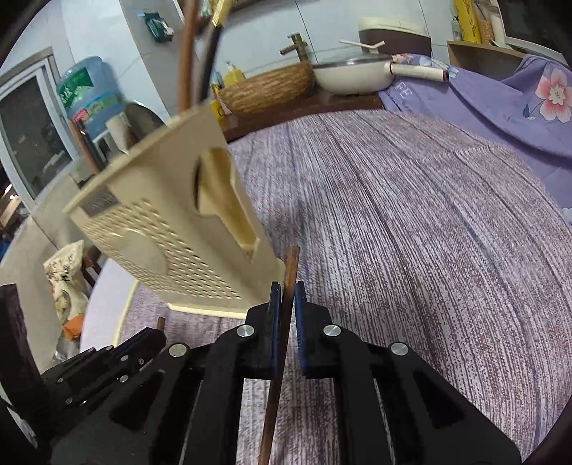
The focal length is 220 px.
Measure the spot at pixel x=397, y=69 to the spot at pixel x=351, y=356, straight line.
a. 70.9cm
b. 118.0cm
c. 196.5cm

a. 70.9cm

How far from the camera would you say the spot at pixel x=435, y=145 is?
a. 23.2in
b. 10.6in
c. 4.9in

b. 10.6in

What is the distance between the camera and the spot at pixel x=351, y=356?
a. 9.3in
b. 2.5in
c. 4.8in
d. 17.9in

b. 2.5in

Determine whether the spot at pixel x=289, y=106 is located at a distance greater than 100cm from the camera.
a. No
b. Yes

a. No

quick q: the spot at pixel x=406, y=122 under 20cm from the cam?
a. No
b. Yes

a. No

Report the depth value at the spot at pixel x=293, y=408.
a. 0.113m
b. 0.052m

a. 0.113m

